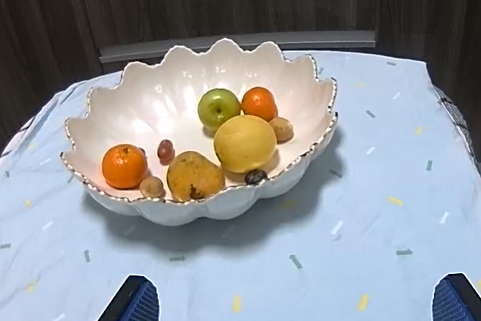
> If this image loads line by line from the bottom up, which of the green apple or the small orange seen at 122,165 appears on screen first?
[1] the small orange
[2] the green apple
[1] the small orange
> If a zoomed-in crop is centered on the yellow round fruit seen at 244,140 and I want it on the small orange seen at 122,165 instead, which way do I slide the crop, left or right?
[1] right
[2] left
[2] left
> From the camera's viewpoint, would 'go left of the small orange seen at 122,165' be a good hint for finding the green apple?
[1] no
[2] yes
[1] no
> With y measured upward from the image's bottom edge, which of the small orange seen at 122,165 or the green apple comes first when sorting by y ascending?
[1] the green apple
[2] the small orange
[2] the small orange
